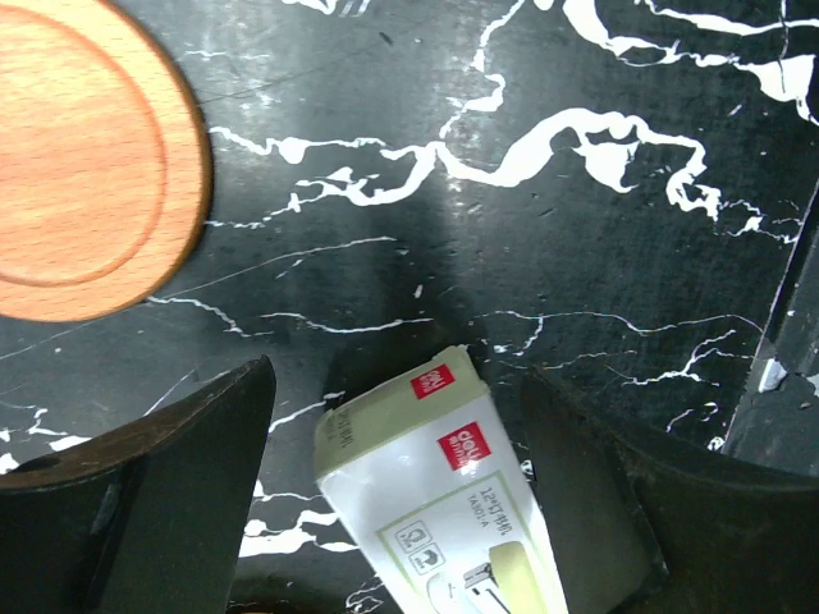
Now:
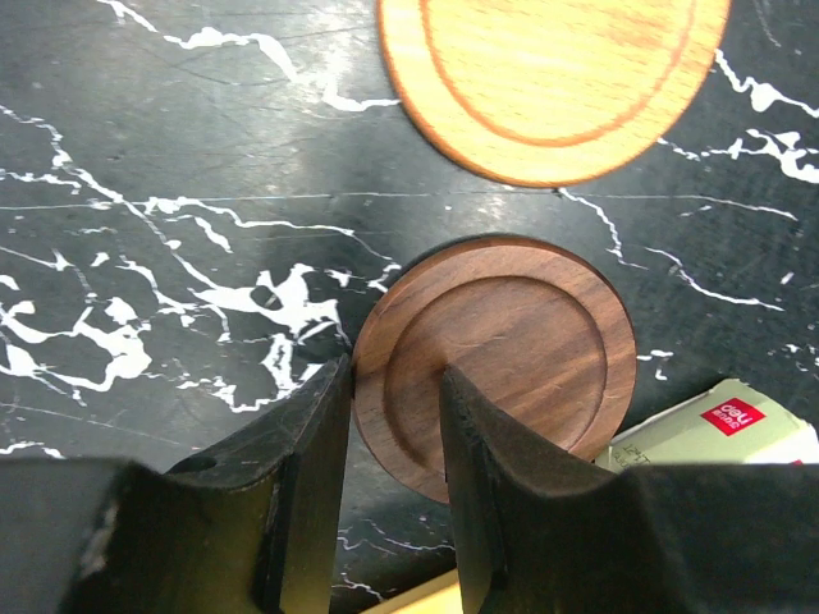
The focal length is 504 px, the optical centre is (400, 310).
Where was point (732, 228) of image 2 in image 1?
[336, 269]
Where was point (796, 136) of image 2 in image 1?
[348, 170]
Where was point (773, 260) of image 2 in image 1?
[395, 281]
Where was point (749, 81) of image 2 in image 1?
[270, 142]
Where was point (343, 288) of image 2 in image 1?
[8, 442]
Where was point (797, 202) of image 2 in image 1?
[386, 224]
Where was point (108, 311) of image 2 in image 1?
out of view
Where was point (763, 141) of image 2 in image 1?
[318, 186]
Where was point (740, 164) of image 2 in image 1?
[307, 214]
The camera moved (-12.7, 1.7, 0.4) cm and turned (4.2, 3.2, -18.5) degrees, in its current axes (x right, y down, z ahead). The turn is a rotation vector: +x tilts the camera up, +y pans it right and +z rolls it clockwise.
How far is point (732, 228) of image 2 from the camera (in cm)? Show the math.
Same point in image 1: (336, 269)
Lens distortion: small
Without the rotation = (336, 269) rotated by (-4.2, -3.2, 18.5) degrees = (319, 282)
Parallax in x = 319 - 732 = -413 px
Pixels from centre = 319 - 400 = -81 px
Depth = (focal length * move right - pixels from centre * move ahead) / parallax = (504 * (-12.7) - (-81) * 0.4) / (-413) = (-6400.8 - (-32.4)) / (-413) = -6368.4 / (-413) = 15.4 cm
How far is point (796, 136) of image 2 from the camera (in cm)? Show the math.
Same point in image 1: (348, 170)
Lens distortion: small
Without the rotation = (348, 170) rotated by (-4.2, -3.2, 18.5) degrees = (362, 194)
Parallax in x = 362 - 796 = -434 px
Pixels from centre = 362 - 400 = -38 px
Depth = (focal length * move right - pixels from centre * move ahead) / parallax = (504 * (-12.7) - (-38) * 0.4) / (-434) = (-6400.8 - (-15.2)) / (-434) = -6385.6 / (-434) = 14.7 cm
